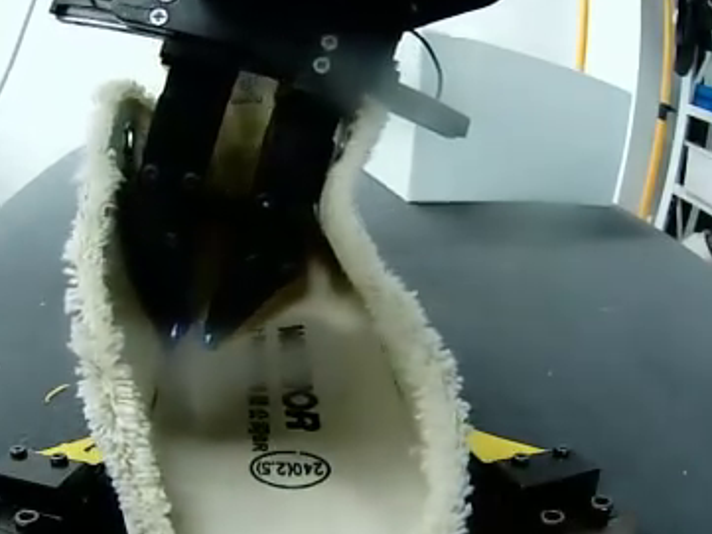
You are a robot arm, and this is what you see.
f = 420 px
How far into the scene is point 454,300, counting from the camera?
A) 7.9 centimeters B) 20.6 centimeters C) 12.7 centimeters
B
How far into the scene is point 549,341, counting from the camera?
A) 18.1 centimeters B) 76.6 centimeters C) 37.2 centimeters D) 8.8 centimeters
A
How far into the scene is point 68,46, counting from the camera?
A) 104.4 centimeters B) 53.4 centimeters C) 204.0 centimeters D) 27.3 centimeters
A
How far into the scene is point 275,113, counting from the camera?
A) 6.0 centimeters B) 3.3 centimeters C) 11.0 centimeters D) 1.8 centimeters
C
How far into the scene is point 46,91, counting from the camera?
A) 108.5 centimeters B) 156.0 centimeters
A
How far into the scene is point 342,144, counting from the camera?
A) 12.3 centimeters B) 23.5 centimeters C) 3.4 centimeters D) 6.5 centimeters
A
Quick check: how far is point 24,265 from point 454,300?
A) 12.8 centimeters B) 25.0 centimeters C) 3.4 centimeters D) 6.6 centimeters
B
